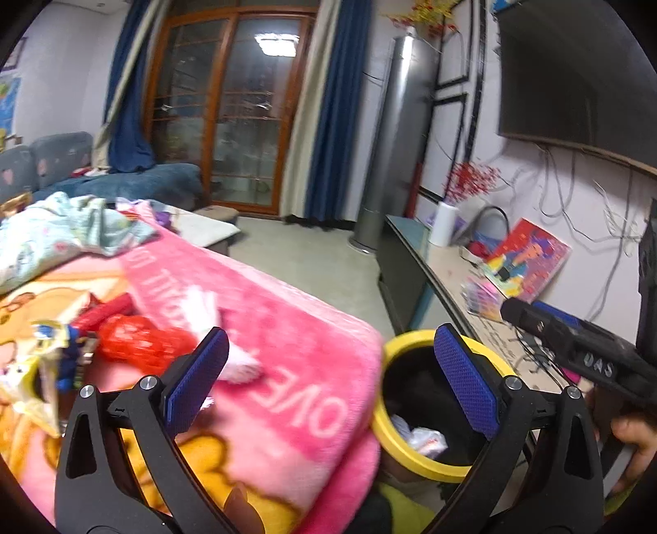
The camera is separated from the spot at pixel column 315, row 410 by 201 millimetres.
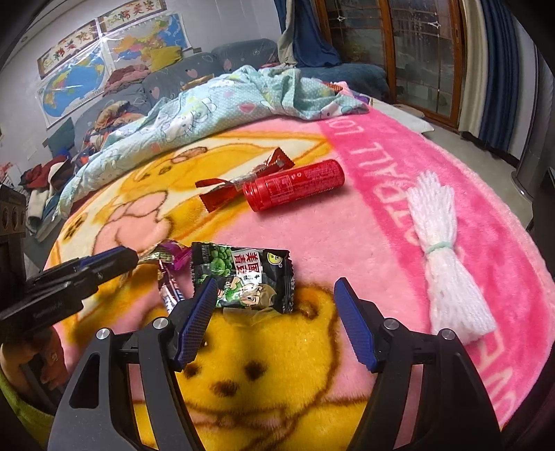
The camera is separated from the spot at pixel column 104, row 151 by 425 millimetres.
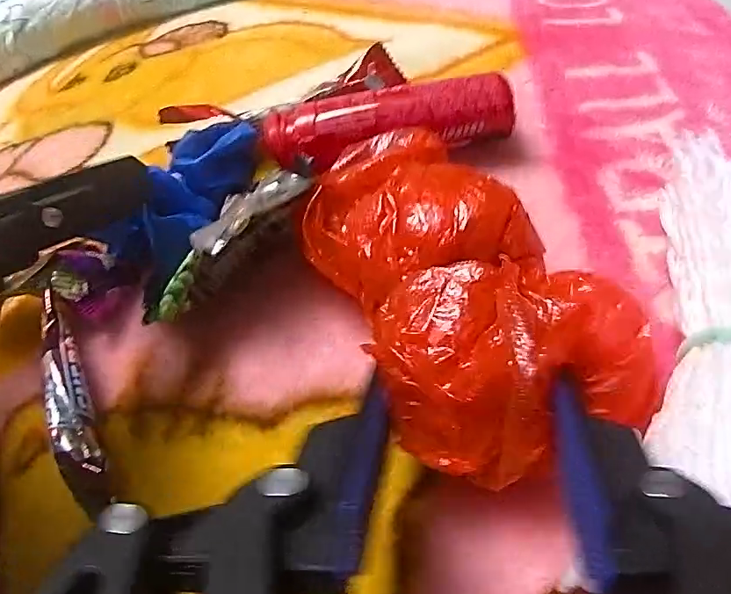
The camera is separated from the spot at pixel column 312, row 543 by 73 millimetres.
